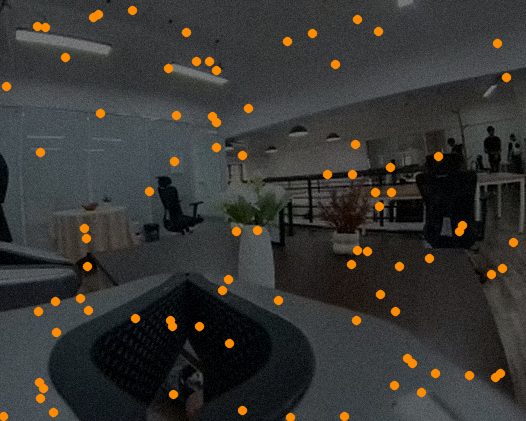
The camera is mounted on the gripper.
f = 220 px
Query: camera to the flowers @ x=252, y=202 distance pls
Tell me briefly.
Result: The distance between the lens and the flowers @ x=252, y=202 is 0.43 meters.
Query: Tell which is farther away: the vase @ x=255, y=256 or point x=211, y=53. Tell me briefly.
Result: When the vase @ x=255, y=256 and point x=211, y=53 are compared by camera distance, the farther is point x=211, y=53.
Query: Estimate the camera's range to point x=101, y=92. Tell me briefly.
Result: From the viewpoint of this photo, point x=101, y=92 is 2.63 meters away.
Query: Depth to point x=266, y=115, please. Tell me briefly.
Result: From the lens, point x=266, y=115 is about 4.30 meters away.
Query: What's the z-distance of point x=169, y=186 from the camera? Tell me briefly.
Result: Point x=169, y=186 has a depth from the camera of 2.91 meters.
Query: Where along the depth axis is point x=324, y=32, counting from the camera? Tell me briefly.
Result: The camera is separated from point x=324, y=32 by 3.27 meters.
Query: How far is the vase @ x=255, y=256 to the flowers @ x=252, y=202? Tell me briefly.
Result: A string stretched from the vase @ x=255, y=256 to the flowers @ x=252, y=202 would measure 0.10 meters.
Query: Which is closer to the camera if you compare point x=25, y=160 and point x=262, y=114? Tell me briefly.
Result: Point x=25, y=160 and point x=262, y=114 differ in depth, and the closer of them is point x=25, y=160.
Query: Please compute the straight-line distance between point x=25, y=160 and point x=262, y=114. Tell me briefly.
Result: The distance from point x=25, y=160 to point x=262, y=114 is 4.39 meters.
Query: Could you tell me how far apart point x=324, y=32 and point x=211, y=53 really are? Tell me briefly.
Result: Measured point to point, point x=324, y=32 and point x=211, y=53 are 2.11 meters apart.
